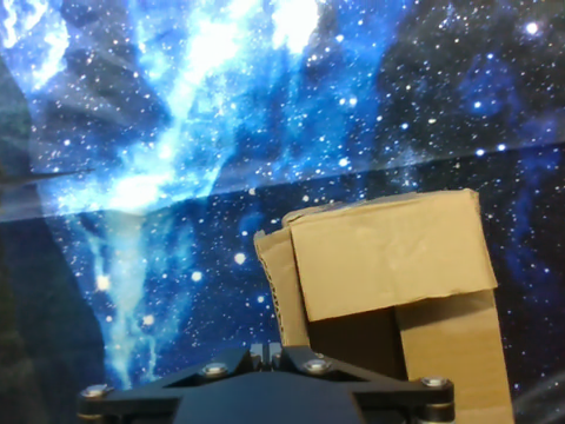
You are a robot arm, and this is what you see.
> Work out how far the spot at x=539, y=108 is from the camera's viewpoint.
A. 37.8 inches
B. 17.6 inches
B
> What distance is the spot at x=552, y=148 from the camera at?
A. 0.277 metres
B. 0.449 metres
B
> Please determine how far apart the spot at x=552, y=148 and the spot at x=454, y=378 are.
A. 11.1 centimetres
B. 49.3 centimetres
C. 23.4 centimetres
C
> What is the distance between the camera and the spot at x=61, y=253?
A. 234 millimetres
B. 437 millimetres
B
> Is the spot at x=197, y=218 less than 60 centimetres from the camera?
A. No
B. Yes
B
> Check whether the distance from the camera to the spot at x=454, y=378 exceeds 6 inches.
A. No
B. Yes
B
